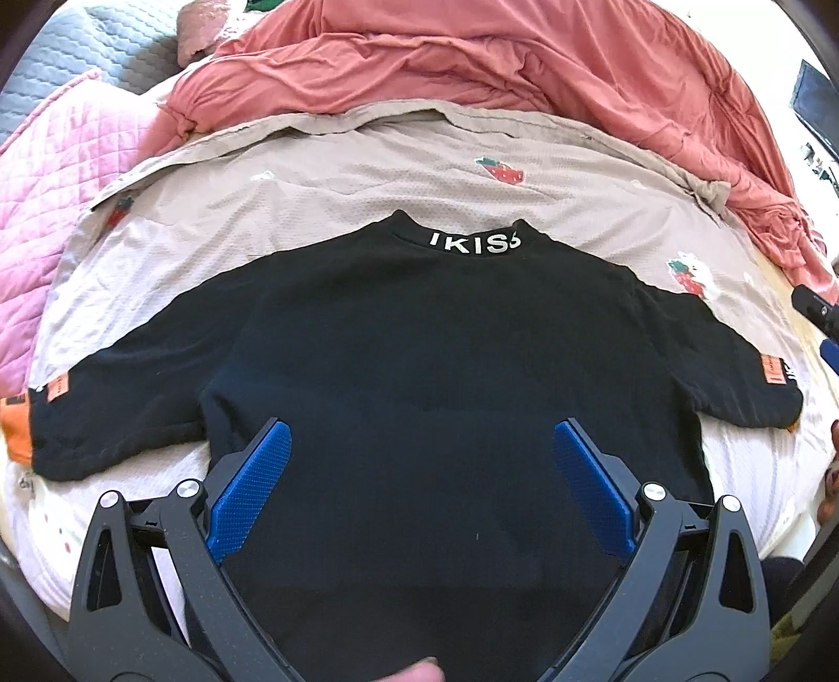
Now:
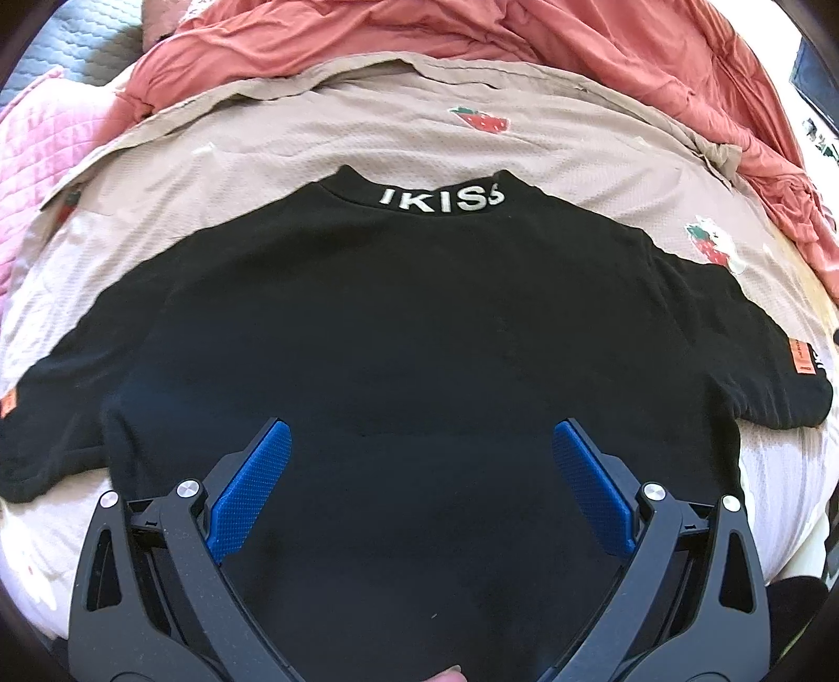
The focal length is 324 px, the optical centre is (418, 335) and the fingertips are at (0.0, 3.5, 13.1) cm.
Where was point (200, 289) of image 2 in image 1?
[289, 300]
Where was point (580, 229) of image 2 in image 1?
[578, 267]
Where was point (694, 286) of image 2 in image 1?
[667, 311]
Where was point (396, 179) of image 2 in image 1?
[437, 223]
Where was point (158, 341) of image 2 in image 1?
[252, 338]
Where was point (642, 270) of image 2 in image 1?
[625, 299]
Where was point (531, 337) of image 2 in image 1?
[538, 349]
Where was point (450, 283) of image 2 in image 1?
[482, 308]
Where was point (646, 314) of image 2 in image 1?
[625, 333]
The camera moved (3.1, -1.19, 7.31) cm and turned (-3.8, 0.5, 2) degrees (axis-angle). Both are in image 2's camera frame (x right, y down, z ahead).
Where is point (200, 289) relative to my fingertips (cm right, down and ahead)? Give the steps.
In image 1: (289, 300)
Lens distortion: too large to triangulate
Depth by eye ≈ 17.2 cm
Right of the camera ≈ -14.1 cm
Down from the camera ≈ -2.9 cm
Offset = (right, down, depth) − fingertips = (-14.1, -2.9, 17.2) − (0.0, 3.5, 13.1) = (-14.1, -6.4, 4.1) cm
Would closing now pinch that exact spot? no
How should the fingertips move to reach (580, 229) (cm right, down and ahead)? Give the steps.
In image 1: (578, 267)
Lens distortion: too large to triangulate
Depth by eye ≈ 21.5 cm
Right of the camera ≈ 12.3 cm
Down from the camera ≈ -8.1 cm
Offset = (right, down, depth) − fingertips = (12.3, -8.1, 21.5) − (0.0, 3.5, 13.1) = (12.3, -11.6, 8.4) cm
Would closing now pinch that exact spot? no
